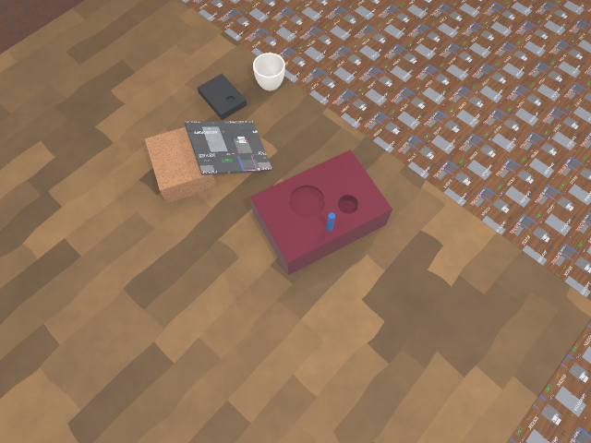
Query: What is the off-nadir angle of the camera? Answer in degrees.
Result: 25°
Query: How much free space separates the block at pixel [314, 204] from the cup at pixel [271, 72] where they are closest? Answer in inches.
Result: 8 in
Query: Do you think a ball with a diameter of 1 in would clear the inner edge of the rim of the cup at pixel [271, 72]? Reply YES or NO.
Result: YES
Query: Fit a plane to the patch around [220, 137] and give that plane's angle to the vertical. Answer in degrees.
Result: 65°
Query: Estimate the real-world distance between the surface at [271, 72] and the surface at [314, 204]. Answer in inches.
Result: 12 in
